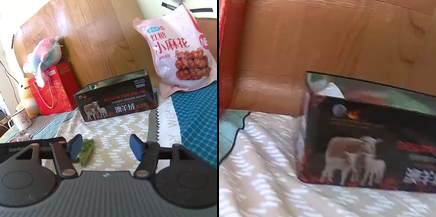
Depth of the dark box located at (391, 148) minus depth of the patterned cloth located at (277, 198)?
A) 1.0 cm
B) 2.1 cm
C) 4.4 cm
C
I'd like the distance from the camera to the surface at (256, 63).
A) 14.9 cm
B) 46.4 cm
C) 8.5 cm
D) 26.3 cm
B
Of the surface at (374, 186) and the surface at (346, 53), which has the smaller depth?
A) the surface at (374, 186)
B) the surface at (346, 53)
A
Identify the one closer to the camera: the surface at (273, 141) or the surface at (393, 197).
A) the surface at (393, 197)
B) the surface at (273, 141)
A
Quick one: depth of the surface at (412, 77)?
A) 19.9 cm
B) 48.0 cm
C) 30.9 cm
D) 12.8 cm
B
